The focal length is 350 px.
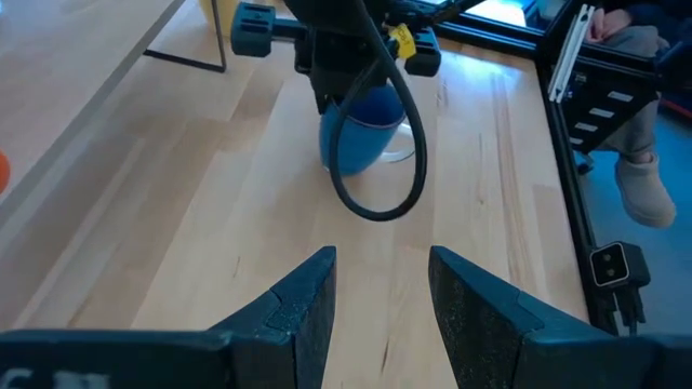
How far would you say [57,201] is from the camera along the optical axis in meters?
0.368

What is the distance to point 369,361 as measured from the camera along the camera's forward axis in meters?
0.333

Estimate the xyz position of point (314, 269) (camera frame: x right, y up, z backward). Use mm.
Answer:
(-9, -18, -86)

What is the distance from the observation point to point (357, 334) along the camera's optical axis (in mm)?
344

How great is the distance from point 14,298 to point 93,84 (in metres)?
0.212

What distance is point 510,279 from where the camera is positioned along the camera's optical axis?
402 mm

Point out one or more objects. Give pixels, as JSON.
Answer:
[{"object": "loose black cable", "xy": [372, 162]}]

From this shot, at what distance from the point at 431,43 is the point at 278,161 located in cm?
22.7

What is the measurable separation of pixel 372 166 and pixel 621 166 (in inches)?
38.99

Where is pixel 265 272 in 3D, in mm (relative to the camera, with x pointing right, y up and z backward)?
(-87, -78, -362)

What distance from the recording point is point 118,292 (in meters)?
0.331

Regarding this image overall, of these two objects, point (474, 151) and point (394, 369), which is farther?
point (474, 151)

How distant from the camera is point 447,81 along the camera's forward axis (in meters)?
0.575

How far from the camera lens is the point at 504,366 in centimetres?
6.4

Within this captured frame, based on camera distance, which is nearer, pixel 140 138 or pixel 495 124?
pixel 140 138

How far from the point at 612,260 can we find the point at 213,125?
504 mm

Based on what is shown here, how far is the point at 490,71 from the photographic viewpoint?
0.609 m

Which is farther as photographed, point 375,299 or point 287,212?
point 287,212
